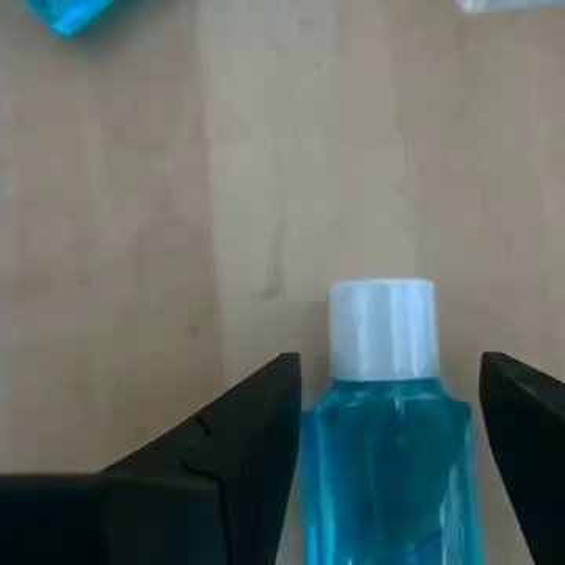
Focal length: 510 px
What's the grasp width for the white cap? A rough figure will do. Reply in plain English.

About 21 mm.

How far away does the white cap sit from the point where this was shot? A rough figure will do. Reply in plain English.

I'd estimate 95 mm.

